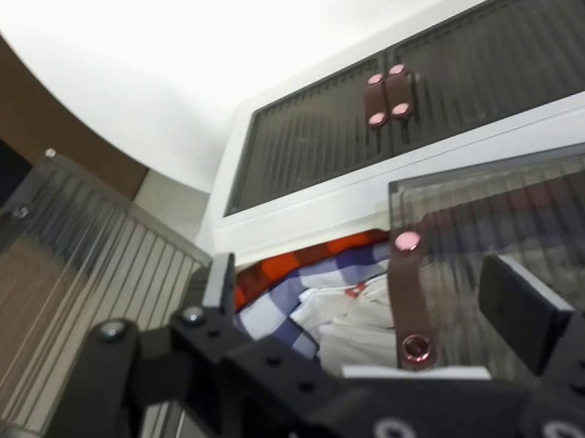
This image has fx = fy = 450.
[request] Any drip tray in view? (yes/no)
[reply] no
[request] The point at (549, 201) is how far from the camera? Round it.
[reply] 34 cm
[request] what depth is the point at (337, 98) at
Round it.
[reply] 55 cm
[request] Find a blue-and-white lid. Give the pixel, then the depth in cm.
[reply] not in the image
